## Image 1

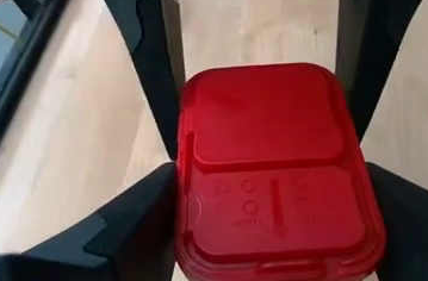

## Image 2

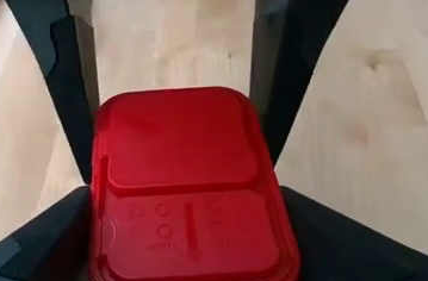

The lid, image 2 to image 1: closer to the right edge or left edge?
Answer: right edge
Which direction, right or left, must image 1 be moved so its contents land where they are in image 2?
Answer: left
